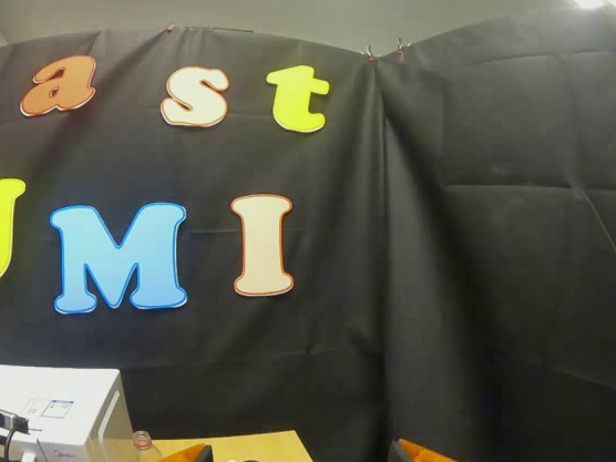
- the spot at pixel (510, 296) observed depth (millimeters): 622
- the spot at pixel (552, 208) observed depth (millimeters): 567
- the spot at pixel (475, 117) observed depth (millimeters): 765
